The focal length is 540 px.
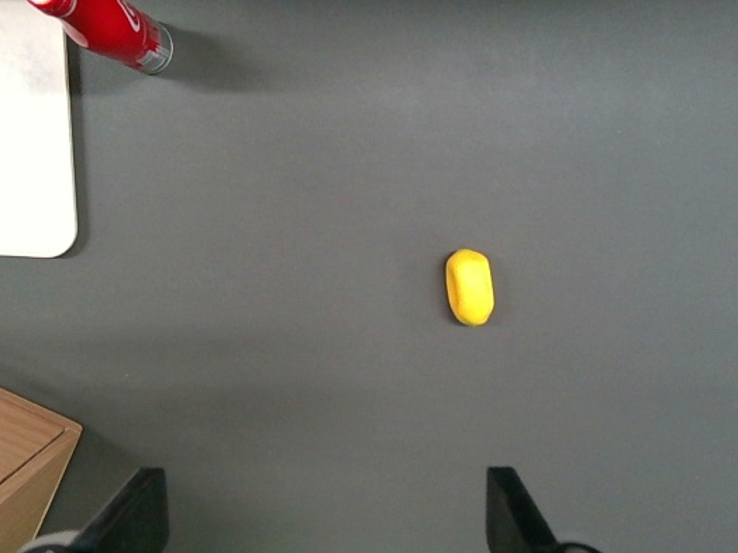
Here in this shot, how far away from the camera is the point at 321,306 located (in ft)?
1.975

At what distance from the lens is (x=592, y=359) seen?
2.043 feet

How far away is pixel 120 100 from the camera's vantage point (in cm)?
55.6

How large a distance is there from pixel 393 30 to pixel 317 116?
11.4 cm

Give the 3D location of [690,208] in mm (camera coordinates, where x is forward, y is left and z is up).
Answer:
(594, -348, 73)

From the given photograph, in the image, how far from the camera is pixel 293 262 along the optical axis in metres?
0.592

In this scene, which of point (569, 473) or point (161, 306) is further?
point (569, 473)

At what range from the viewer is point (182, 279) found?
1.943 ft

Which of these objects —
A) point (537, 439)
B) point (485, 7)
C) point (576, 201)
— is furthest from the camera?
point (537, 439)

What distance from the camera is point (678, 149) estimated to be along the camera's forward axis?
0.582 meters

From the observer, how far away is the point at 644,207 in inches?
23.32

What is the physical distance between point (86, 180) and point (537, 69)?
48.5cm

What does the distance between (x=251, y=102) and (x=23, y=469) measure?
0.433 metres

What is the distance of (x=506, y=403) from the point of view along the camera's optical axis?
0.629 m

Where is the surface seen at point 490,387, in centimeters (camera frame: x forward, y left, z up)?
(62.5, -14.0, -12.8)

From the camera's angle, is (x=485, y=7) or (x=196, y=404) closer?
(x=485, y=7)

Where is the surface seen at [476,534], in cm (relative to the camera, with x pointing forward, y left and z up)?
(66.1, -13.3, -31.8)

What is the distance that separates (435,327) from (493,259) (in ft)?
0.321

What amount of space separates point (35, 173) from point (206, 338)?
0.250 m

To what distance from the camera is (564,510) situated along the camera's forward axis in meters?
0.658

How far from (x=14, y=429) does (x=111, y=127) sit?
1.110 feet

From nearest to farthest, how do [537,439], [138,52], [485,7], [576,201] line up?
[138,52]
[485,7]
[576,201]
[537,439]

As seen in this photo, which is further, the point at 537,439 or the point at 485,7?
the point at 537,439
